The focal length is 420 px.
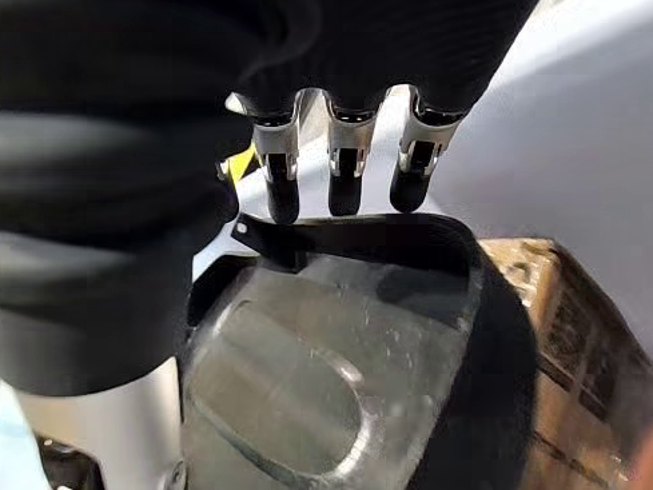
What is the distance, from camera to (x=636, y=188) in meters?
0.191

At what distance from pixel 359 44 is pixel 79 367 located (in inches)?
2.67

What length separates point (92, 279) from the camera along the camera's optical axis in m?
0.053

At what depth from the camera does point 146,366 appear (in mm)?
65

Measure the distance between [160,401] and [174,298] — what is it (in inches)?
0.82

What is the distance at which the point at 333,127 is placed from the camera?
13.8 centimetres

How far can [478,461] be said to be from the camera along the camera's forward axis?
0.098 meters

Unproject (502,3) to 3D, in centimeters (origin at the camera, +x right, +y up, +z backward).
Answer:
(2.7, 3.6, -6.8)

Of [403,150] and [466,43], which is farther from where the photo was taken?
[403,150]

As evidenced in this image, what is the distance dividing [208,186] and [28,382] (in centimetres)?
3.8

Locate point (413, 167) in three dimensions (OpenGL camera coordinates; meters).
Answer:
(0.030, 0.027, -0.152)

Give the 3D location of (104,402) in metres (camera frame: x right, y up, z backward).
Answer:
(-0.035, -0.025, -0.064)

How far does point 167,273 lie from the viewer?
0.195ft

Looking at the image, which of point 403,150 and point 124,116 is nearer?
point 124,116

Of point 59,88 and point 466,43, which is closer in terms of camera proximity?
point 59,88

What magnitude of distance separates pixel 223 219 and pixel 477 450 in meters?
0.082

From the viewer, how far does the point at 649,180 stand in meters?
0.187

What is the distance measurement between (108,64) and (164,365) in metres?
0.045

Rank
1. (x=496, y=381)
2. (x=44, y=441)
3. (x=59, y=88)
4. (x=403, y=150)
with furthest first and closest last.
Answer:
1. (x=403, y=150)
2. (x=496, y=381)
3. (x=44, y=441)
4. (x=59, y=88)

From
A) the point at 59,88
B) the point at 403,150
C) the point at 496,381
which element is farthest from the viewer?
the point at 403,150

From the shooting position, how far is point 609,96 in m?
0.177

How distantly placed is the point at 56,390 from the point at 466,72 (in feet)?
0.294

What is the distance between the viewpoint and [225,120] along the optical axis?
0.059 meters
